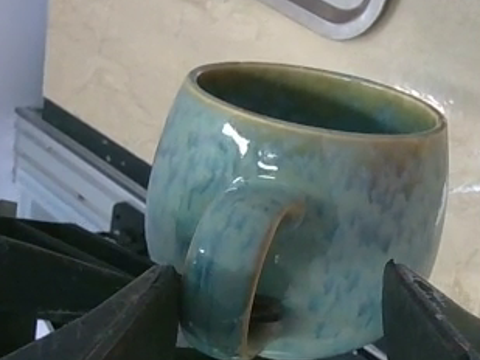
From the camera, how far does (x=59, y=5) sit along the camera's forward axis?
64.6cm

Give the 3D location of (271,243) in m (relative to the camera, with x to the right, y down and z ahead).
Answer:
(0.008, 0.017, 0.163)

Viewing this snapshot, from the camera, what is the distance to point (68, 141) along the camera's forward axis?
26.93 inches

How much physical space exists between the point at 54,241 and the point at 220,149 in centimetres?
5.9

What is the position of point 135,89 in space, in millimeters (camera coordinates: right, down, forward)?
(-97, -85, 588)

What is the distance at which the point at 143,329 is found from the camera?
10.9 cm

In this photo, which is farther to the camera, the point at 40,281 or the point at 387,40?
the point at 387,40

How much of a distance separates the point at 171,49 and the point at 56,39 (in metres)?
0.179

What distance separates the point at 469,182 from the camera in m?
0.381

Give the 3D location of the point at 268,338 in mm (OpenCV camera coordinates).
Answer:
(8, 44, 166)

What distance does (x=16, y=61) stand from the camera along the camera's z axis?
2.275 feet

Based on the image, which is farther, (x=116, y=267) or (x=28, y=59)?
(x=28, y=59)

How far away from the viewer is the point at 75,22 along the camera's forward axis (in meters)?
0.632

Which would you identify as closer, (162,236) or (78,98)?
(162,236)

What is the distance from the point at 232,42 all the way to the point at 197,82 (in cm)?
29.9

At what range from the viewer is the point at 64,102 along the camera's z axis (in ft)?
2.216

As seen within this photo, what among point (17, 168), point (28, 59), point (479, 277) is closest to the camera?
point (479, 277)

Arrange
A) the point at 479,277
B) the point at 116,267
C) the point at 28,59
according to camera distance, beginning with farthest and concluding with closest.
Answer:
the point at 28,59 → the point at 479,277 → the point at 116,267

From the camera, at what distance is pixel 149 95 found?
22.68 inches

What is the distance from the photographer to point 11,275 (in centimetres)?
13.8

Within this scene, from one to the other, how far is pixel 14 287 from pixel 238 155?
0.215 ft

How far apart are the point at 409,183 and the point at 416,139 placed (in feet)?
0.046

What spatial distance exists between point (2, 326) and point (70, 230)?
0.054 metres
